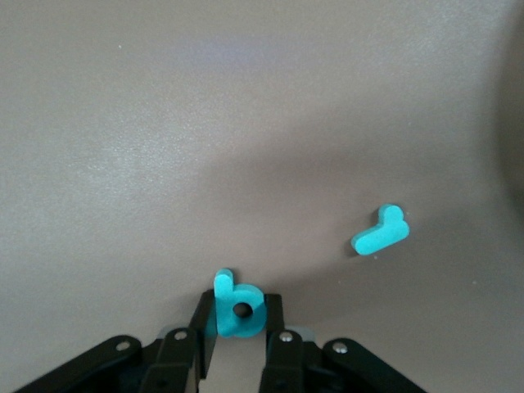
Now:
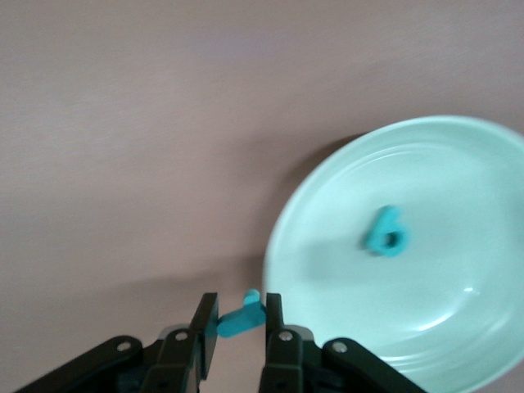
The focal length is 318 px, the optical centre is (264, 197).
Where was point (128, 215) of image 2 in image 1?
[313, 96]
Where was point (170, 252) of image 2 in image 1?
[381, 140]
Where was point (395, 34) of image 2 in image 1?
out of view
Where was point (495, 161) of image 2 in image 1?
out of view
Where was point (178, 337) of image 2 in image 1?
on the gripper
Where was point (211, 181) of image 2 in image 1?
[427, 15]
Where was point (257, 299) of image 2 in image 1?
moved
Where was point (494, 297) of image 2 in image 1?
out of view
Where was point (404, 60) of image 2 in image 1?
out of view
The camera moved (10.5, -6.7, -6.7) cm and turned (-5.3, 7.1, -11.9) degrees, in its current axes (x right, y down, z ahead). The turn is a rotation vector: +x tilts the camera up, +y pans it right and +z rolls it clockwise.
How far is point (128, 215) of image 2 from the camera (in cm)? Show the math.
Match in image 1: (313, 96)
Lens distortion: small
Without the rotation = (313, 96) rotated by (5.3, -7.1, 11.9) degrees = (298, 73)
Shift in x = 298 − 128 = 170 px
Pixels from centre = 298 − 264 = 34 px
Depth = (focal length × move right − pixels from centre × move ahead) / shift = (318 × 10.5 − 34 × (-6.7)) / 170 = (3339 − (-227.8)) / 170 = 3566.8 / 170 = 21.0 cm
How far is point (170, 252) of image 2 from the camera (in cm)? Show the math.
Match in image 1: (381, 140)
Lens distortion: small
Without the rotation = (381, 140) rotated by (5.3, -7.1, 11.9) degrees = (352, 133)
Shift in x = 352 − 170 = 182 px
Pixels from centre = 352 − 264 = 88 px
Depth = (focal length × move right − pixels from centre × move ahead) / shift = (318 × 10.5 − 88 × (-6.7)) / 182 = (3339 − (-589.6)) / 182 = 3928.6 / 182 = 21.6 cm
